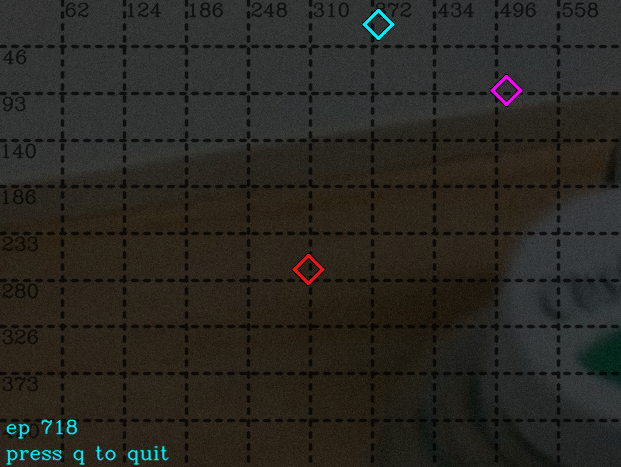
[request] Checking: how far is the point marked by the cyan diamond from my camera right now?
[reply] It's about 408 mm away.
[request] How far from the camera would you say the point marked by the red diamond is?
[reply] Approximately 359 mm.
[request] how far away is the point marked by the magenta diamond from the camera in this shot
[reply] I'd estimate 394 mm.
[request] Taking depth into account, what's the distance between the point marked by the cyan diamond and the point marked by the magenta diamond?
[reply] Somewhere around 46 mm.
